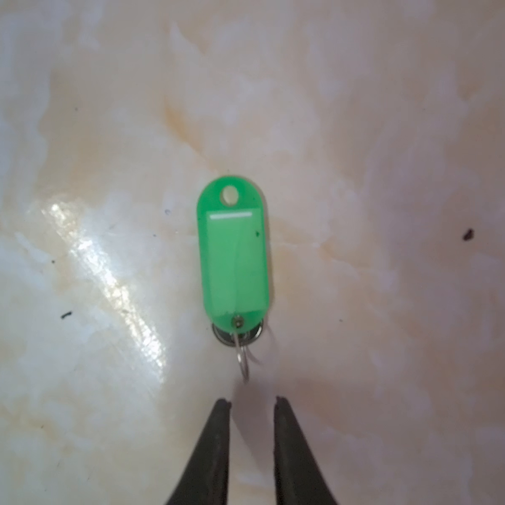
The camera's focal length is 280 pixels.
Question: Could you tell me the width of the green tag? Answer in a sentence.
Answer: The estimated width of the green tag is 2.1cm.

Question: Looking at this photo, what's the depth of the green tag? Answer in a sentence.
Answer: The estimated depth of the green tag from the camera is 9.0cm.

